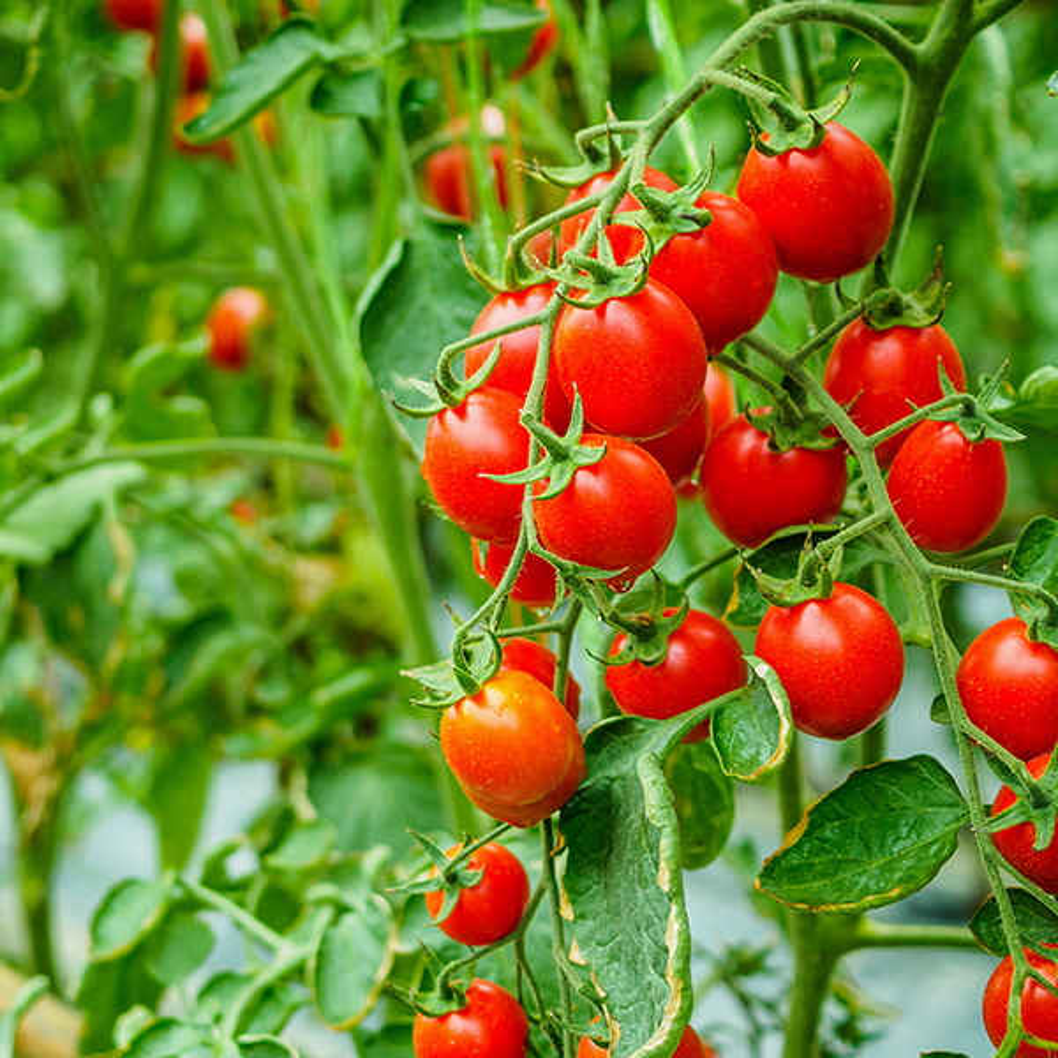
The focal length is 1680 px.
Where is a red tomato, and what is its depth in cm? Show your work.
Position in the image: (822, 205)
Endpoints: (748, 154), (882, 245)
Size in the image = sqrt((882 - 748)^2 + (245 - 154)^2) = 162 px
Physical size ≈ 3.2 cm
Depth = focal length * physical size / size in the image = 1680 * 3.2 / 162 = 33.2 cm
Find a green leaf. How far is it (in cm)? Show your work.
Position in the image: (632, 879)
Endpoints: (618, 720), (646, 1055)
Size in the image = sqrt((646 - 618)^2 + (1055 - 720)^2) = 336 px
Physical size ≈ 6.1 cm
Depth = focal length * physical size / size in the image = 1680 * 6.1 / 336 = 30.5 cm
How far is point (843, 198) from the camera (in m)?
0.32
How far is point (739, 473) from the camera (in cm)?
34.1
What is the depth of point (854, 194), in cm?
32.5
